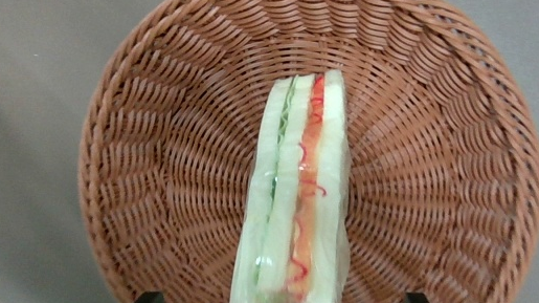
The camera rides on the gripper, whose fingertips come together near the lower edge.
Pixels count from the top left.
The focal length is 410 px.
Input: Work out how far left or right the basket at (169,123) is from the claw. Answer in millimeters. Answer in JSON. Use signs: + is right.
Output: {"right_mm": -96}
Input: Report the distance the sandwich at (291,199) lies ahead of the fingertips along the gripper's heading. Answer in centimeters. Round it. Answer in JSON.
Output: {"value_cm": 5}
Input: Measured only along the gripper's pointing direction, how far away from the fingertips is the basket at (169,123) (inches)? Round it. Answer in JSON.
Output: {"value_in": 6}
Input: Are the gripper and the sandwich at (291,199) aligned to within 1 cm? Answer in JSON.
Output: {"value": false}
